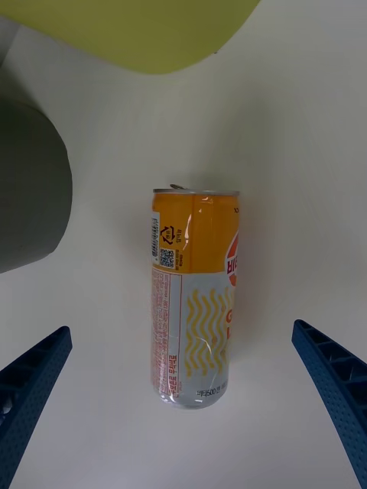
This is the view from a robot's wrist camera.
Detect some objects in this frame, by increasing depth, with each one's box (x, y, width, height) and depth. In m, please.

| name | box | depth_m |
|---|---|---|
| orange beverage can | [151, 188, 88, 220] | 0.160 |
| gray cup | [0, 97, 72, 176] | 0.234 |

